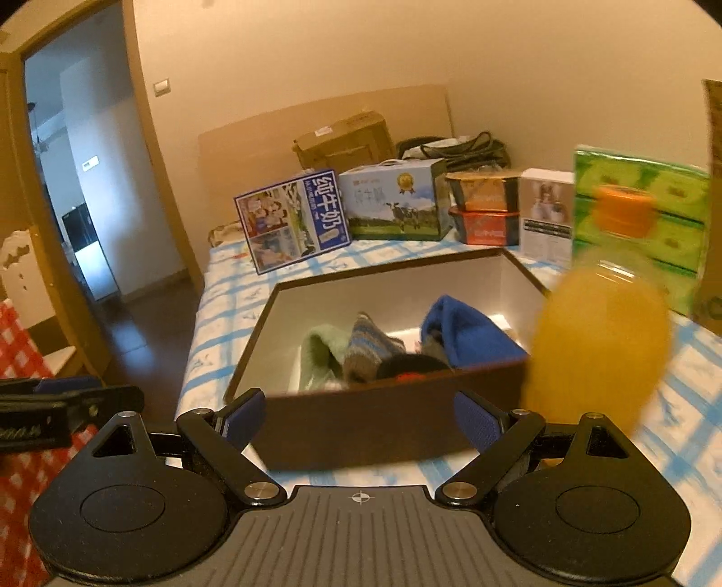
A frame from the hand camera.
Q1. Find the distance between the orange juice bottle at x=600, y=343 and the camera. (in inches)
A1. About 5.0 inches

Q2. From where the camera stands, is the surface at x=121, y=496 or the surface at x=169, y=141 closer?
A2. The surface at x=121, y=496

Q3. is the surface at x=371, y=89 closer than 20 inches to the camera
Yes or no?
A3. No

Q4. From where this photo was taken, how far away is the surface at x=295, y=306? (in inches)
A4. About 19.8 inches

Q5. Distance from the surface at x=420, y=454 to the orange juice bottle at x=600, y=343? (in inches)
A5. About 9.0 inches

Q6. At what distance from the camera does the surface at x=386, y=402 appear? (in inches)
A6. About 10.6 inches

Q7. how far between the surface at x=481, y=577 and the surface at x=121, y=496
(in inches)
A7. About 2.7 inches

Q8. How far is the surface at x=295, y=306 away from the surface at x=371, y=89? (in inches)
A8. About 60.1 inches

